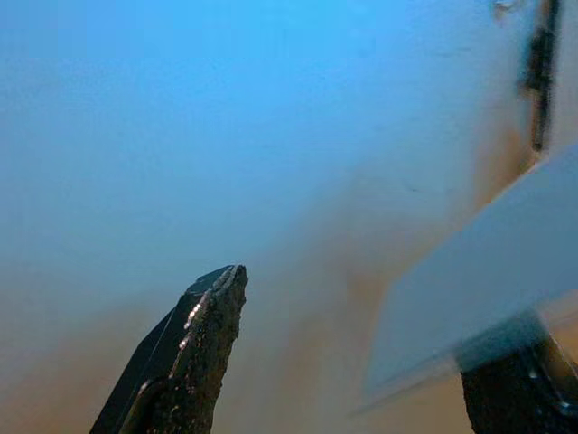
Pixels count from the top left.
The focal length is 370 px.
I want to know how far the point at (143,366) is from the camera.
From where the picture was taken, the point at (143,366) is about 70 millimetres away.
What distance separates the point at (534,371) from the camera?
Relative to the camera, the point at (534,371) sits at a depth of 70 millimetres.
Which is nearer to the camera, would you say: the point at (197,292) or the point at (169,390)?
Of the point at (197,292) and the point at (169,390), the lower depth value goes to the point at (169,390).
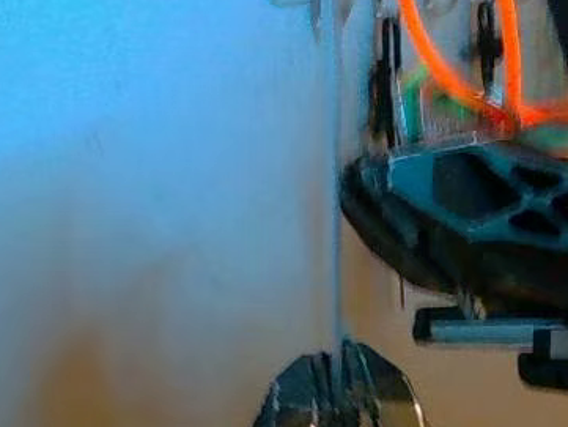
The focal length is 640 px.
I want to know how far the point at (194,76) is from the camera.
From where the picture was taken, the point at (194,76) is about 265 millimetres away.
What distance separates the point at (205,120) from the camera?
Relative to the camera, the point at (205,120) sits at a depth of 272 millimetres.
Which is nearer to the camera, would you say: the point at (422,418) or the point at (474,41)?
Of the point at (422,418) and the point at (474,41), the lower depth value goes to the point at (422,418).
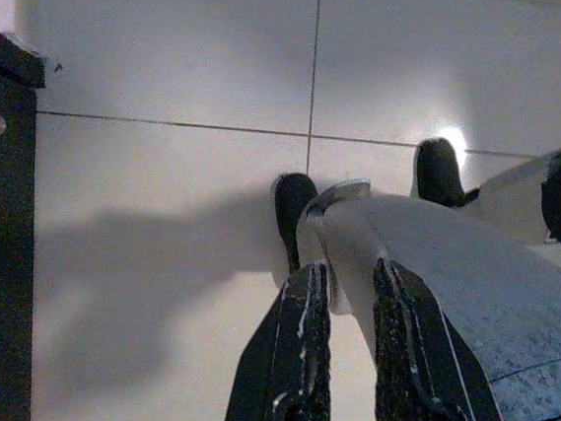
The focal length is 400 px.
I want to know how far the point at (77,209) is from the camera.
From where the picture was taken, the point at (77,209) is about 584 millimetres away.
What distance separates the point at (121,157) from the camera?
Relative to the camera, the point at (121,157) sits at a depth of 586 millimetres.
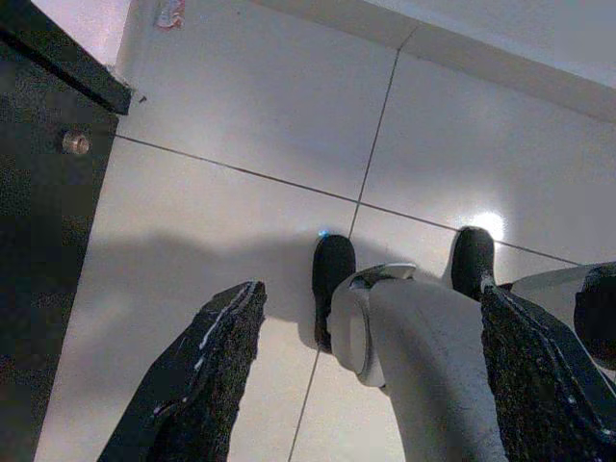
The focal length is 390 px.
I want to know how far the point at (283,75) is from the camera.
From where the picture was taken, the point at (283,75) is about 612 millimetres away.
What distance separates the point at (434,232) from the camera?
Relative to the camera, the point at (434,232) sits at a depth of 654 millimetres.
